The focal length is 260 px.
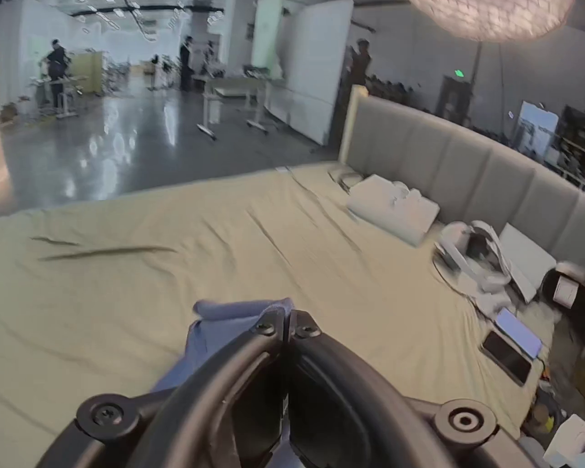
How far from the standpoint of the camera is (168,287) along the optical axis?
0.504 metres

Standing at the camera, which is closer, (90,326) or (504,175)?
(90,326)

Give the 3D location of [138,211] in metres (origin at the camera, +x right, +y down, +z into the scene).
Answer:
(-0.469, -0.055, 0.694)

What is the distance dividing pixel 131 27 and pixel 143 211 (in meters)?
6.539

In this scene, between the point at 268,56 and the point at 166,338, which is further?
the point at 268,56

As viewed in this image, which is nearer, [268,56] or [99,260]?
[99,260]

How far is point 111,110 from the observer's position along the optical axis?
3.628m

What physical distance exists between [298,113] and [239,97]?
8.352 feet

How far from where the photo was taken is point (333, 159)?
270.5cm

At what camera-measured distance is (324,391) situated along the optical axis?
0.231ft

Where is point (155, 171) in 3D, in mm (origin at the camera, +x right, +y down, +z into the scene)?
(-1188, -515, 1982)

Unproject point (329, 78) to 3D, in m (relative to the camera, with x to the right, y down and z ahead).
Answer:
(0.416, -1.720, 2.492)

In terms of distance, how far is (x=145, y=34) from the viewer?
13.592 feet

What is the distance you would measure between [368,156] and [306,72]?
2.481 metres

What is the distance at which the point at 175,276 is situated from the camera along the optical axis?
53.1 centimetres

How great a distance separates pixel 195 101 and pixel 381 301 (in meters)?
5.349

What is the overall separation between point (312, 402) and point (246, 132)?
3446mm

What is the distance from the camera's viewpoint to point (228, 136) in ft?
9.701

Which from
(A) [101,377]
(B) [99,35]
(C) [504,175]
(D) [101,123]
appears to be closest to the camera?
(A) [101,377]

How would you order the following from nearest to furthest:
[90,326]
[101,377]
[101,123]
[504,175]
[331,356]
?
1. [331,356]
2. [101,377]
3. [90,326]
4. [504,175]
5. [101,123]

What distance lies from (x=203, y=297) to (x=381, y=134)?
0.913 metres

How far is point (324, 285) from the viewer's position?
582 mm

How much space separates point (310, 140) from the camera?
3.134m
